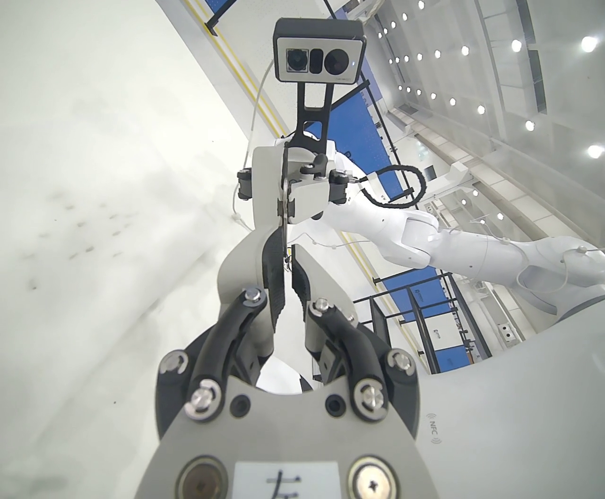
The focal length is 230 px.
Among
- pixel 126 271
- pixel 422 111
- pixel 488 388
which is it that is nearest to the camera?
pixel 126 271

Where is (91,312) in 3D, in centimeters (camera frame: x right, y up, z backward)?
(-17.3, -5.4, -18.5)

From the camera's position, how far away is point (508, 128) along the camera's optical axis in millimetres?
4337

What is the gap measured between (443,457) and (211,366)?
1.289 feet

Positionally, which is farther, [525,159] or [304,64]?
[525,159]

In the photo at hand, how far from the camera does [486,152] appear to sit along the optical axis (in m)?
4.914

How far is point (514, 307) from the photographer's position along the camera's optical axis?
390.0 cm

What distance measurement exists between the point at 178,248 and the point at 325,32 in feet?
0.863

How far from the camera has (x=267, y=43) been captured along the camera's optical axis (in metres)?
2.268

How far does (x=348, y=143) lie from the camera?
2854 mm

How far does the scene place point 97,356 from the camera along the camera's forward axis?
0.179 metres

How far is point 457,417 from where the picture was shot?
298 mm

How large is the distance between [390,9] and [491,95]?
3.770 metres

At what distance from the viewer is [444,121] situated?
19.302 ft

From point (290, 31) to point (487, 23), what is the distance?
6483 millimetres

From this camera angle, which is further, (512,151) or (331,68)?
(512,151)

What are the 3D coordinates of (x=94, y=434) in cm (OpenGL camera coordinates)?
(-15.5, -14.3, -15.8)
